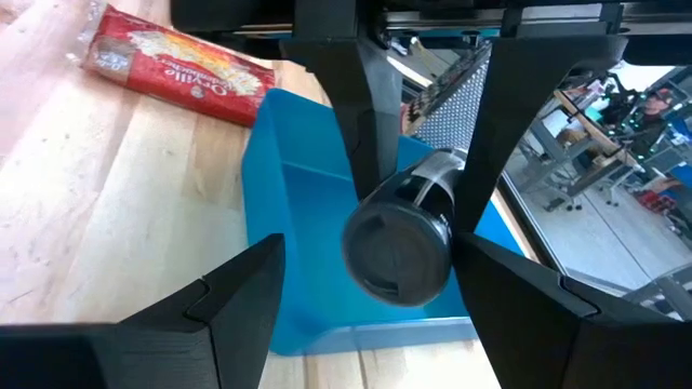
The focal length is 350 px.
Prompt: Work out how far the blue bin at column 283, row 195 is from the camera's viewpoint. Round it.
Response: It's roughly 0.20 meters from the lens.

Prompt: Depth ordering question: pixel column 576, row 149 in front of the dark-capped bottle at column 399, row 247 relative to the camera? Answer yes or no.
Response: No.

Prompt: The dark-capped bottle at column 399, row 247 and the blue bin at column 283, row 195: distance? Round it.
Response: Straight line: 0.11 meters.

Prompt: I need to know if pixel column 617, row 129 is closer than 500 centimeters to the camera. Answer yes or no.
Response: Yes.

